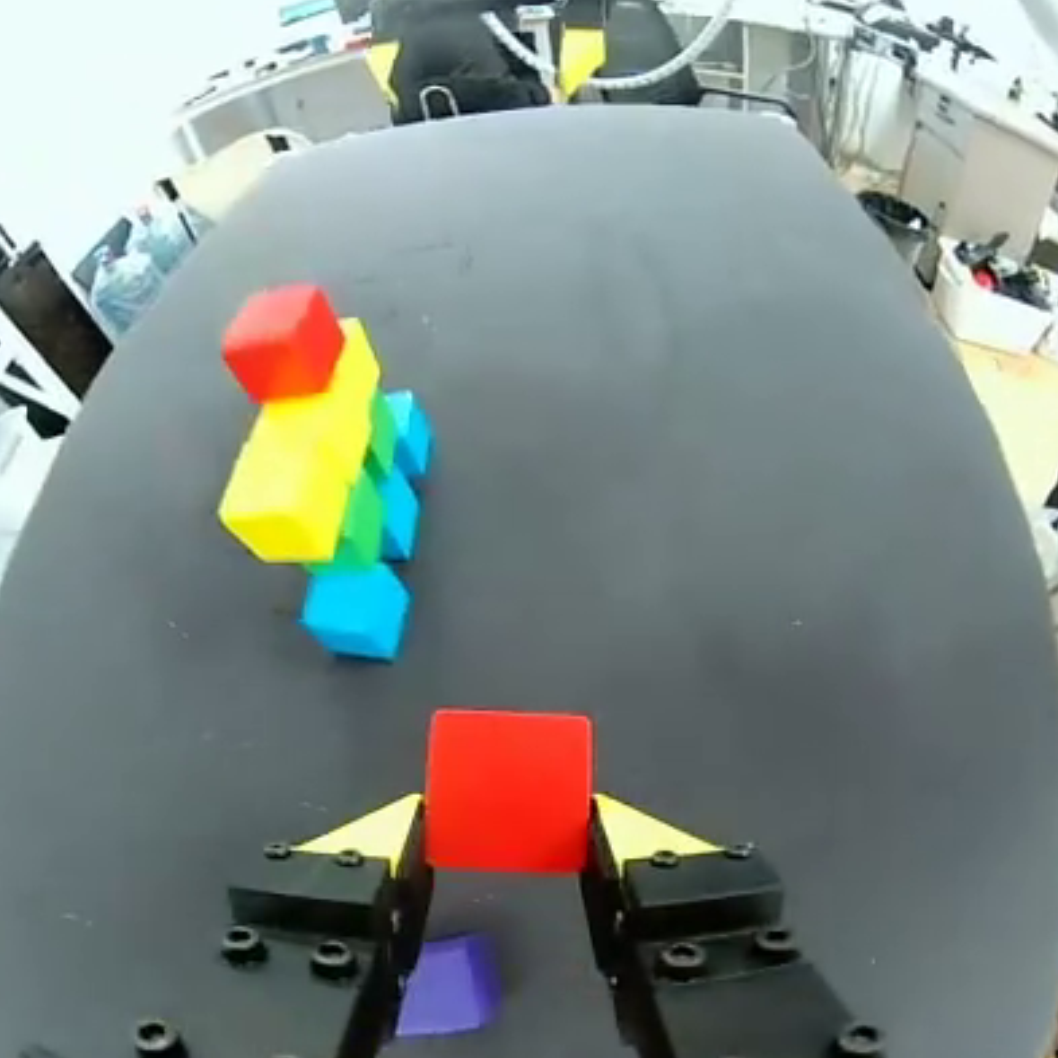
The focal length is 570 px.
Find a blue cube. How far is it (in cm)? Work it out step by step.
Position in the image: (356, 604)
Opposite edges: (306, 602), (405, 615)
Size in pixels = √((405 − 306)² + (615 − 602)²) = 100 px
Physical size ≈ 4.1 cm
Distance = focal length × physical size / size in pixels = 570 × 4.1 / 100 = 23.4 cm
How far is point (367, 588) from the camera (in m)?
0.217
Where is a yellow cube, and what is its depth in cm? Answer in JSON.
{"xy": [284, 502], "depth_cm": 16.5}
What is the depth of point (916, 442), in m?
0.242
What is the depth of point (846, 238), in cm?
32.8
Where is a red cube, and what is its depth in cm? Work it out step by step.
Position in the image: (507, 771)
Opposite edges: (426, 791), (590, 791)
Size in pixels = 590 − 426 = 164 px
Physical size ≈ 3.2 cm
Distance = focal length × physical size / size in pixels = 570 × 3.2 / 164 = 11.1 cm
